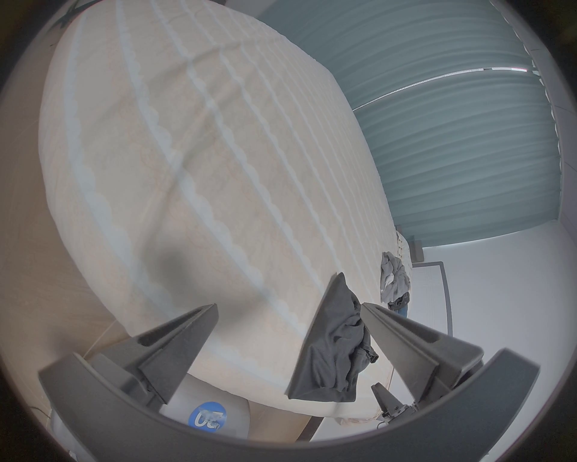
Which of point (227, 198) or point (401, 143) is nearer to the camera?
point (227, 198)

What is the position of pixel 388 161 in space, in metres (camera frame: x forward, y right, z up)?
(1.272, 0.971, 0.673)

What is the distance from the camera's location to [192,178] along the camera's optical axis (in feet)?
0.41

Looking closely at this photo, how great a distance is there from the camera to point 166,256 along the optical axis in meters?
0.10

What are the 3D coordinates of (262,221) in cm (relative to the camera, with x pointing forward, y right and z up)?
(18.2, -2.9, 1.0)

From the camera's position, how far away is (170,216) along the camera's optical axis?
109 mm

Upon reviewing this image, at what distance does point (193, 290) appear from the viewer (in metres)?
0.11

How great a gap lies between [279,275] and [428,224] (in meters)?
1.99

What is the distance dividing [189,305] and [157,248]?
52 mm

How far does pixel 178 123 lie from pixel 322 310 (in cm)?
30.7

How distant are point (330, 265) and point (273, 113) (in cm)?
28.8

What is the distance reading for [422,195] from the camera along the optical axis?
1260 mm

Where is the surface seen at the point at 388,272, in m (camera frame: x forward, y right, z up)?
(0.592, 0.435, -0.178)

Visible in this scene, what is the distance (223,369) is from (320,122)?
52.2 centimetres

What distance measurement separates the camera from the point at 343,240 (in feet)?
1.11

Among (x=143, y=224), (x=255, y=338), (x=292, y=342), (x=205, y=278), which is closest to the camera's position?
(x=143, y=224)

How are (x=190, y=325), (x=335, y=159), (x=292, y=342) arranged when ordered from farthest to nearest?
(x=335, y=159) → (x=292, y=342) → (x=190, y=325)

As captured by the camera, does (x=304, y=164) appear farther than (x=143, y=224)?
Yes

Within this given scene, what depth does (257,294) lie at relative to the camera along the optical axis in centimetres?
15.9

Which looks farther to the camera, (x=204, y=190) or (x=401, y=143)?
(x=401, y=143)

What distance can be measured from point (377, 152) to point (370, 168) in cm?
73.1

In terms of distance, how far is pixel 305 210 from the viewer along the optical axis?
24.9cm

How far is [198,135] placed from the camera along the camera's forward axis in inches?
5.22
